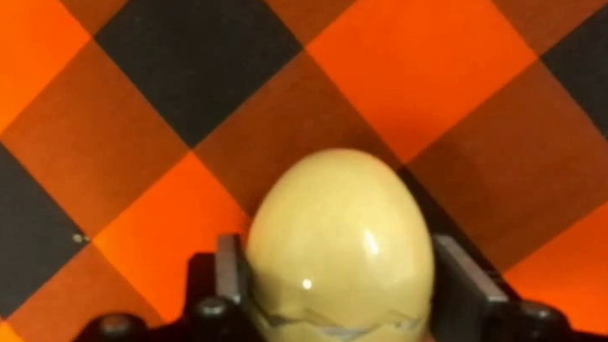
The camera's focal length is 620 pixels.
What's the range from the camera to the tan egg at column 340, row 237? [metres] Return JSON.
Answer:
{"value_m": 0.140}
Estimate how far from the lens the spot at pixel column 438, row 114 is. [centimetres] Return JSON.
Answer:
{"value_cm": 17.2}
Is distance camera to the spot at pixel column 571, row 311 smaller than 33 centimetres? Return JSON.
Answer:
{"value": true}
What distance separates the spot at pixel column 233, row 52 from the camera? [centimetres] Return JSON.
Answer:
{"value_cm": 16.8}
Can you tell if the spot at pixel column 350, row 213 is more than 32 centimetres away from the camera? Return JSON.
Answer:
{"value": false}
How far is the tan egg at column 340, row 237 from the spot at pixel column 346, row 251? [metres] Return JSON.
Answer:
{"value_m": 0.003}
